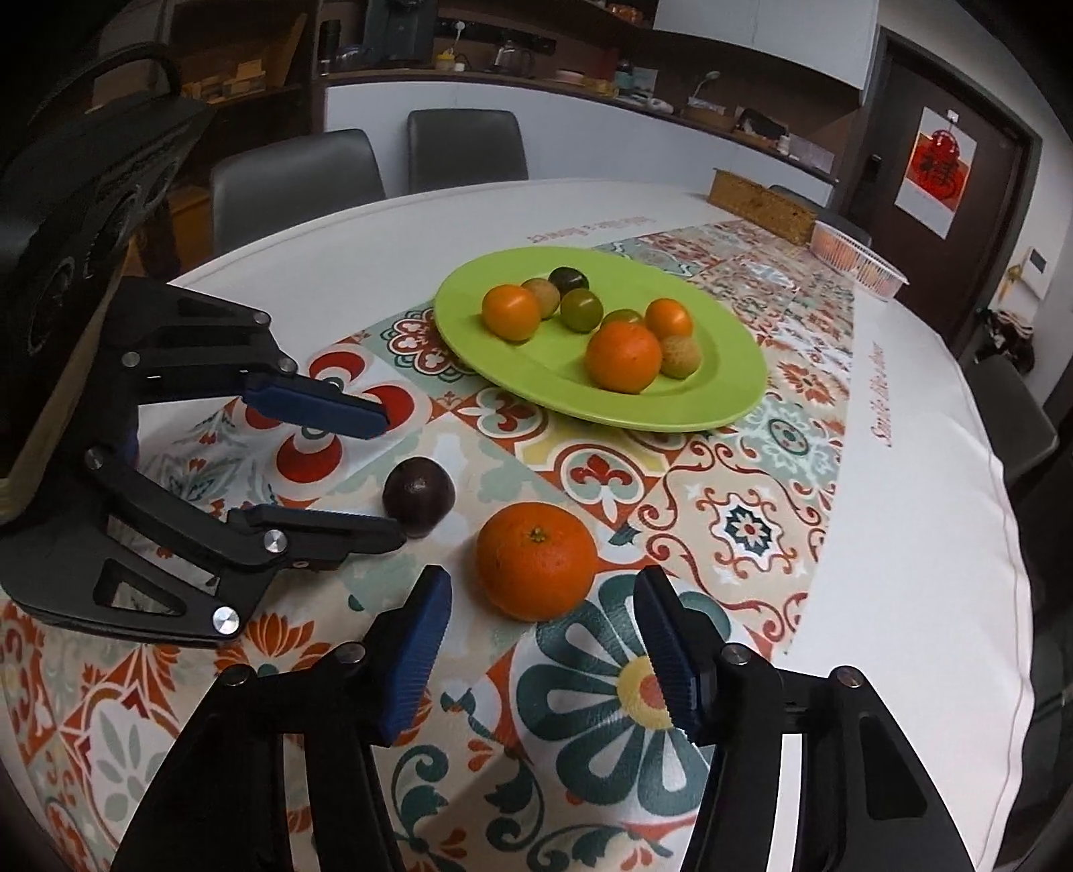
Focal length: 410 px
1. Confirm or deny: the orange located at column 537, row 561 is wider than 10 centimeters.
No
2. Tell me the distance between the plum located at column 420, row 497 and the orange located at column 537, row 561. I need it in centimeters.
Approximately 5.0 centimeters
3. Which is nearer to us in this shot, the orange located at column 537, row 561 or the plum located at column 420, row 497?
The orange
